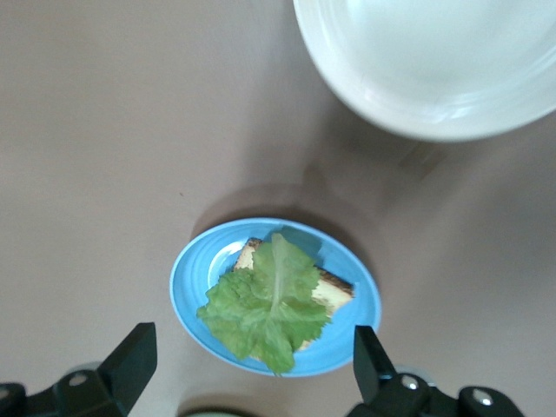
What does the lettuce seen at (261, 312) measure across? around 10.0 cm
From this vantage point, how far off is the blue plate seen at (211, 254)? around 30.9 cm
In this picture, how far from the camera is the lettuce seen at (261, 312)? around 30.5 cm
